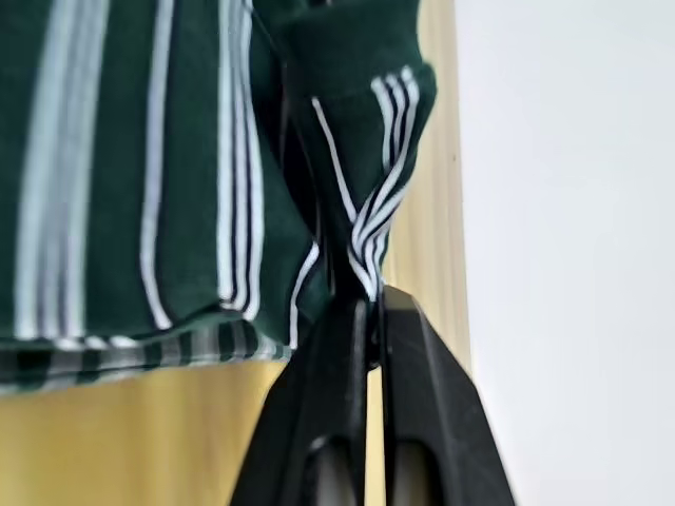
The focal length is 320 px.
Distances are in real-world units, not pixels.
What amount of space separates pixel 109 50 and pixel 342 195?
6.9 cm

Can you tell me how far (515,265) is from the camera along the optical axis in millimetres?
557

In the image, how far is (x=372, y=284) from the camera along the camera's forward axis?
8.7 centimetres

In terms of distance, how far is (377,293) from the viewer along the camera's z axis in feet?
0.285

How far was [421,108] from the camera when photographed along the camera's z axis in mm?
87

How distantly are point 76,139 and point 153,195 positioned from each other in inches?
0.84

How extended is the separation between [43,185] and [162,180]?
2.6 cm

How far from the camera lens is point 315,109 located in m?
0.086

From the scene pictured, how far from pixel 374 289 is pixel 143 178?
0.067 m

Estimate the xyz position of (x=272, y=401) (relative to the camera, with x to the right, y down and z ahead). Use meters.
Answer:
(-0.013, 0.025, 0.061)

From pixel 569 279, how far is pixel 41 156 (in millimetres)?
628

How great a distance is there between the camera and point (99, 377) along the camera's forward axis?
105 millimetres

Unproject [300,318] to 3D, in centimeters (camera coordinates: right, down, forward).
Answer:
(-1.3, 1.6, 10.6)

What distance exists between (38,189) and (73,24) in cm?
4.1

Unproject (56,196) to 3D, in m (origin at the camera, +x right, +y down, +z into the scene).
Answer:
(-0.069, -0.018, 0.077)

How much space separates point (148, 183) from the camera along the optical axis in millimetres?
84

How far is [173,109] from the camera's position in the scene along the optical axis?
3.40 inches

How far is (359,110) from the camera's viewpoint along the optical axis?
0.084 meters
